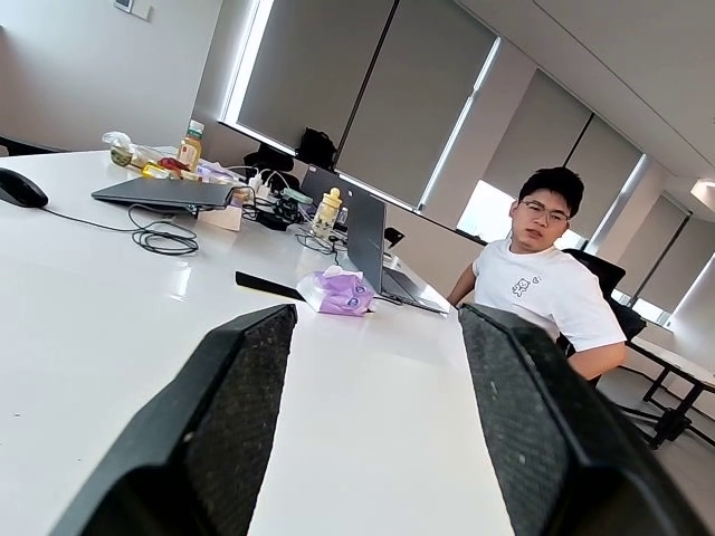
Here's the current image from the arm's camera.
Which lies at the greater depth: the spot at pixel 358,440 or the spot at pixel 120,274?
spot at pixel 120,274
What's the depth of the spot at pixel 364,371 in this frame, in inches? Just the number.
19.2
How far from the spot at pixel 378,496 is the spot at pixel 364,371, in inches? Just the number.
7.9
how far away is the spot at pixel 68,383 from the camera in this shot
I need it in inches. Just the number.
10.5
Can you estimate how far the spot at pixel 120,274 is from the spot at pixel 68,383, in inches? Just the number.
8.6
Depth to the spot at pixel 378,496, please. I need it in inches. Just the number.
11.8
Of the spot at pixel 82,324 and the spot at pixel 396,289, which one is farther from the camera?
spot at pixel 396,289
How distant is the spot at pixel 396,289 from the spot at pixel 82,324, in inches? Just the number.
28.6
